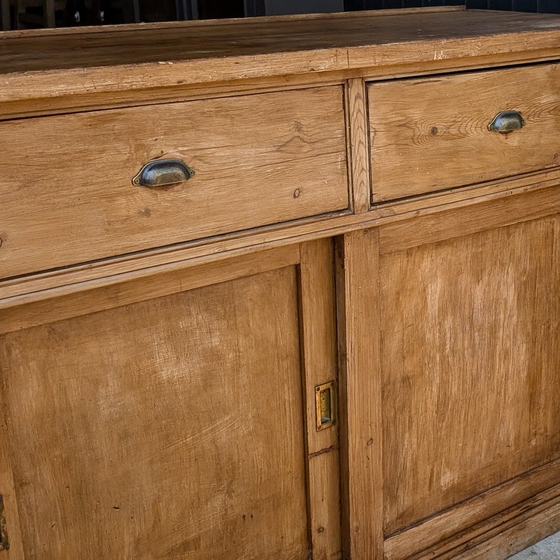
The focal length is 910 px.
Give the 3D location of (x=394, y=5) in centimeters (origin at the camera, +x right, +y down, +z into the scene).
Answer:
(34, -80, 265)

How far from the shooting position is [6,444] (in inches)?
51.9

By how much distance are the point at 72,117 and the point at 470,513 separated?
1183mm

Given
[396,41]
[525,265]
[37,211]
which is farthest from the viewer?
[525,265]

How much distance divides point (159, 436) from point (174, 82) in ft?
1.86

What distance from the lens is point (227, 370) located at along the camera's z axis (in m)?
1.52

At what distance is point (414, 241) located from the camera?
1657 mm

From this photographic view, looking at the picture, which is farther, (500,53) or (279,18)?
(279,18)

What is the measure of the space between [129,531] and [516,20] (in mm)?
1244

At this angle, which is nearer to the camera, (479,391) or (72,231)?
(72,231)

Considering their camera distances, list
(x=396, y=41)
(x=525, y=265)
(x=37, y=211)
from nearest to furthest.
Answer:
1. (x=37, y=211)
2. (x=396, y=41)
3. (x=525, y=265)

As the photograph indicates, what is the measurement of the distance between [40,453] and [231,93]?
0.61 m

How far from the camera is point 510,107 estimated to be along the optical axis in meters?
1.66

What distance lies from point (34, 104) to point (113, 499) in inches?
24.9

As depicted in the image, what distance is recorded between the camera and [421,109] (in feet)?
5.08

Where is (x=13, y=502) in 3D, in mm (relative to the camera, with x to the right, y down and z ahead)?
(-388, 325, 1337)

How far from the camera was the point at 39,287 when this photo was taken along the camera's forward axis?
1.25m

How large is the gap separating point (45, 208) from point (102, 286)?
15 centimetres

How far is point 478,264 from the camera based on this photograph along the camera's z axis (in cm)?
177

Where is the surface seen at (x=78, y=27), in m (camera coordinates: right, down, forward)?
(-0.41, -0.51, 1.86)

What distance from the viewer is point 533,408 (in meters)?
1.95

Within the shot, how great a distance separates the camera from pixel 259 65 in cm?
133

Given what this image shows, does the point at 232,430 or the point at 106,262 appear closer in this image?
the point at 106,262
